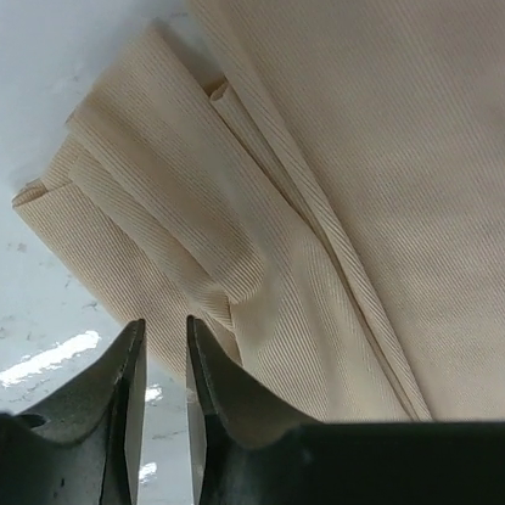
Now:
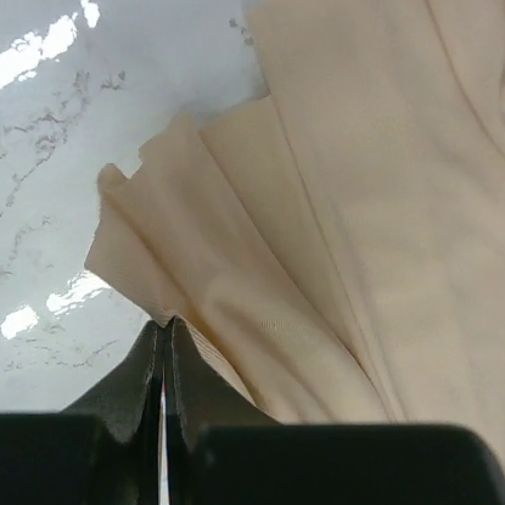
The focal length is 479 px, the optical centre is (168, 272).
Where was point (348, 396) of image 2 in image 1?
hidden
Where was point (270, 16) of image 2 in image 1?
out of view
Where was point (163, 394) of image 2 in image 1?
on the gripper
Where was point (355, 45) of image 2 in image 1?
out of view
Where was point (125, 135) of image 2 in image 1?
out of view
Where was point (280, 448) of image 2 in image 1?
on the gripper
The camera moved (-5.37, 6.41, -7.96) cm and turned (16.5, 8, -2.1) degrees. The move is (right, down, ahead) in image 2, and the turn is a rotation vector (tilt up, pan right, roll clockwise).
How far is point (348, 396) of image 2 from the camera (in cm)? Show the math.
In image 1: hidden, so can't triangulate
Estimated depth ≈ 28.5 cm
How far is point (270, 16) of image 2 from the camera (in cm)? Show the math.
In image 1: out of view, so can't triangulate
Estimated depth ≈ 19.9 cm
